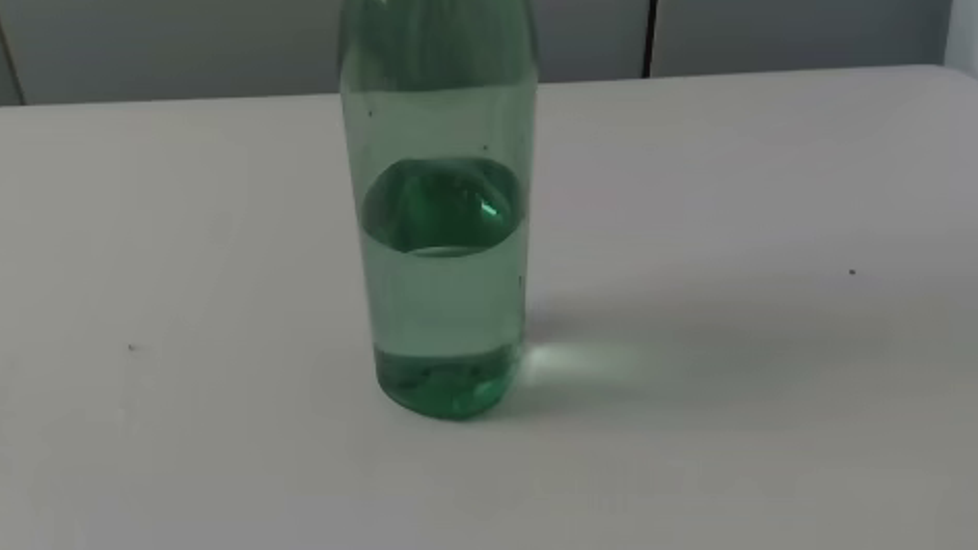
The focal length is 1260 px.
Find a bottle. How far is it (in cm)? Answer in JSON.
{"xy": [439, 38], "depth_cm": 39.9}
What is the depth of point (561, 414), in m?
0.529
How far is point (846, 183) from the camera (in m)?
0.636
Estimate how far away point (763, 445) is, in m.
0.514
